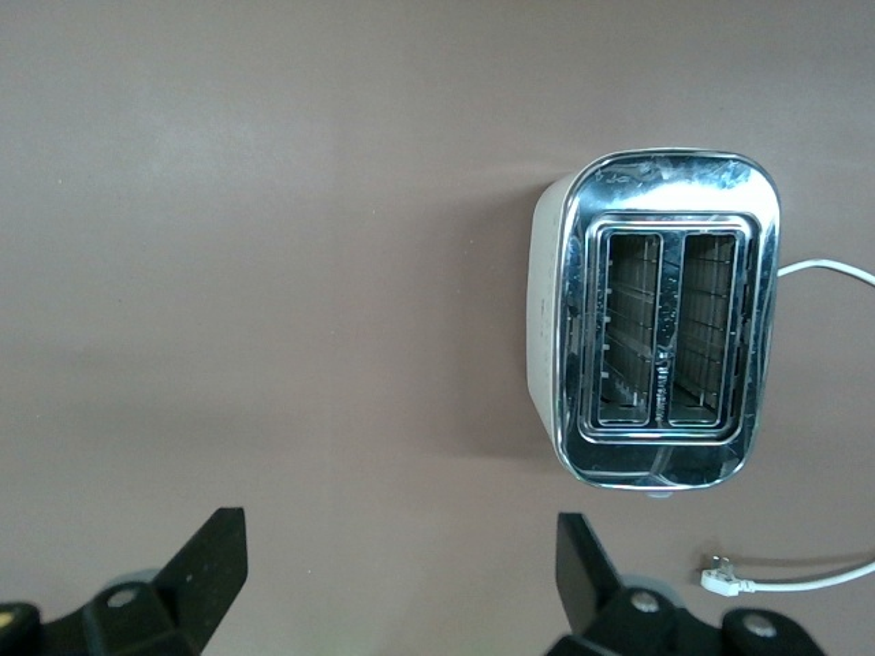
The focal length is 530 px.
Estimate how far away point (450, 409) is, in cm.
58.1
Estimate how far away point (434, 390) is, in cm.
57.8
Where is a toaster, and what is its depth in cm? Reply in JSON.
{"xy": [654, 253], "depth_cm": 38.1}
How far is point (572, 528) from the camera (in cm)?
13.8
